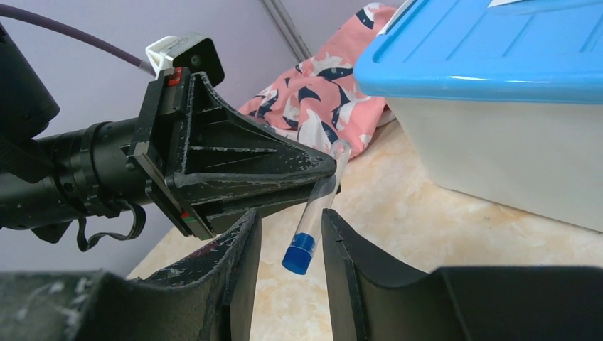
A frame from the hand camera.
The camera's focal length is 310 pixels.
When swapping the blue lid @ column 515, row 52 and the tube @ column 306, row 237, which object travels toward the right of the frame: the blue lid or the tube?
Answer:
The tube
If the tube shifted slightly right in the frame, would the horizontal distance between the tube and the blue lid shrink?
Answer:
Yes
